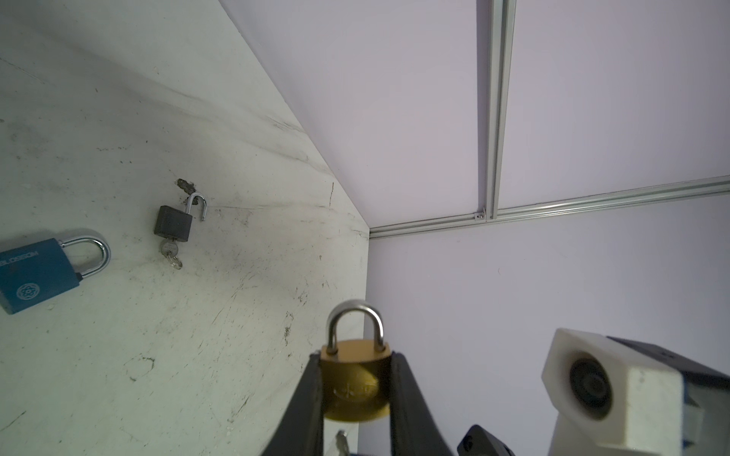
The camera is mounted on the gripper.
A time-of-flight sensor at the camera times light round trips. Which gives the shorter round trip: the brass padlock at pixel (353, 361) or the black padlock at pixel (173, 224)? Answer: the brass padlock
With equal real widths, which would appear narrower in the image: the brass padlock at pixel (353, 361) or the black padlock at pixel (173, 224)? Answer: the black padlock
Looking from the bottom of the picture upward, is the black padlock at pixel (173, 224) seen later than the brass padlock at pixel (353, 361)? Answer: yes
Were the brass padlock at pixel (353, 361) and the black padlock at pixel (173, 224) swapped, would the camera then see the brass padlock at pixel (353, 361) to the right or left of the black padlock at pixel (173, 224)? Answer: left
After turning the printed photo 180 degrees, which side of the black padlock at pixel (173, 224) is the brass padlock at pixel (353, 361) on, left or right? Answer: left
